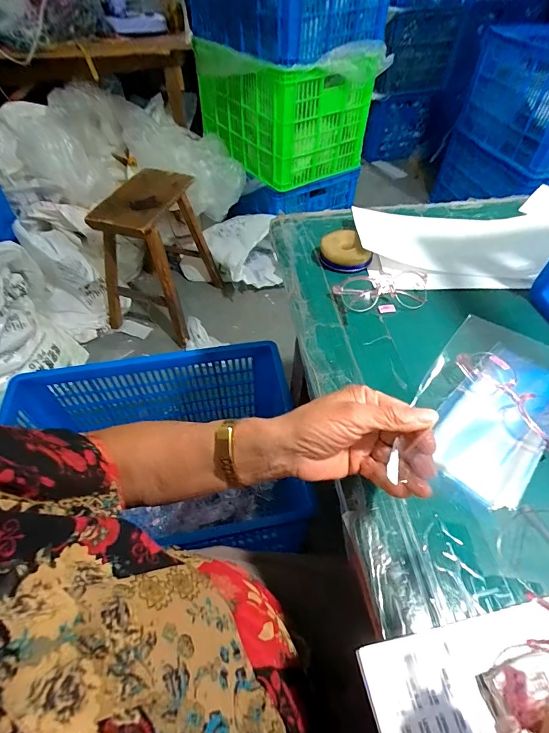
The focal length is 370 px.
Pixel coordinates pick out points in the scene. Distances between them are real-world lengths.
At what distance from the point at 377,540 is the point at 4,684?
251 mm

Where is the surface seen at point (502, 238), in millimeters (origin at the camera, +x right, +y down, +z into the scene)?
(339, -190, 565)

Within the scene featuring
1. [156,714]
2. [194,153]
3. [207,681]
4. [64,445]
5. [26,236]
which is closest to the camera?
[156,714]

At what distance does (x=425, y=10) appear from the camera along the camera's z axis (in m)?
1.90

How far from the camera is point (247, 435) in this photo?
12.13 inches

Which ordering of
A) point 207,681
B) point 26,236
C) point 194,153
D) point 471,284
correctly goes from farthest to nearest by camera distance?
point 194,153
point 26,236
point 471,284
point 207,681

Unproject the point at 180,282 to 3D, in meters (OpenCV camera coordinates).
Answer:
(-0.444, -0.391, 1.732)

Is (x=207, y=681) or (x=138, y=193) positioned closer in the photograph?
(x=207, y=681)

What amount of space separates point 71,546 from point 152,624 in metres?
0.07

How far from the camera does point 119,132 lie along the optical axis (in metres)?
1.45

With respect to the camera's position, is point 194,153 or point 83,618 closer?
point 83,618

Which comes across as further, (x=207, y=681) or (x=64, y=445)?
(x=64, y=445)

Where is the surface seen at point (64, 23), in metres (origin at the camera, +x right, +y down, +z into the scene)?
(-0.696, -1.134, 1.243)

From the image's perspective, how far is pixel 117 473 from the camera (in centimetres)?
34.4

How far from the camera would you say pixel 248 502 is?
1.05m

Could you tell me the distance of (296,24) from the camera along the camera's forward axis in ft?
3.98

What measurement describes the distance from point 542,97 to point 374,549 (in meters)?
1.96

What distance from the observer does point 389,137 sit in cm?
235.3

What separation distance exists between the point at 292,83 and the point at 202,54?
0.49 metres

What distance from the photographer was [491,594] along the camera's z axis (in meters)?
0.28

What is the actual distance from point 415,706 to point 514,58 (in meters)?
2.13

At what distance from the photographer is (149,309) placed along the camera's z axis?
1.52 m

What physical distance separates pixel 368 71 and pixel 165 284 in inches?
38.40
